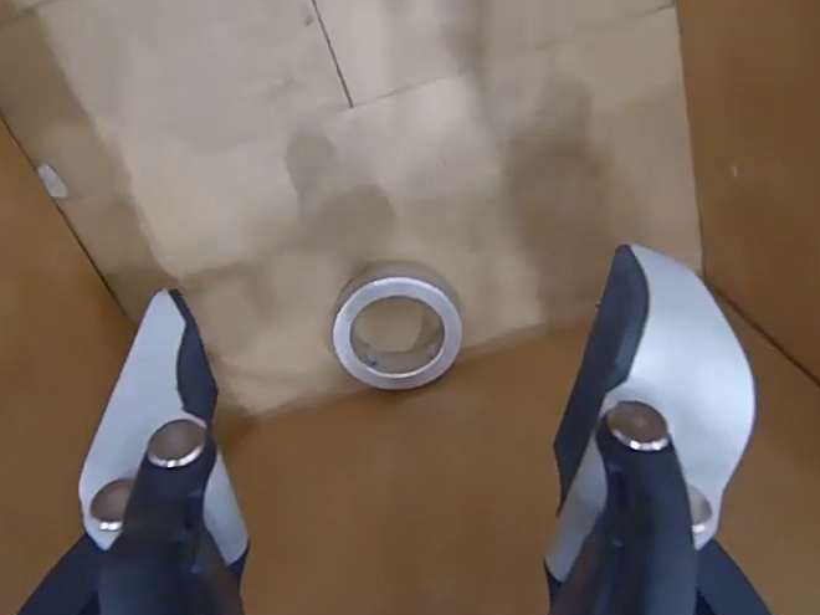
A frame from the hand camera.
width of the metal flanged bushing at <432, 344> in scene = 0.050 metres
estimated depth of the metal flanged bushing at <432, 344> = 0.246 metres
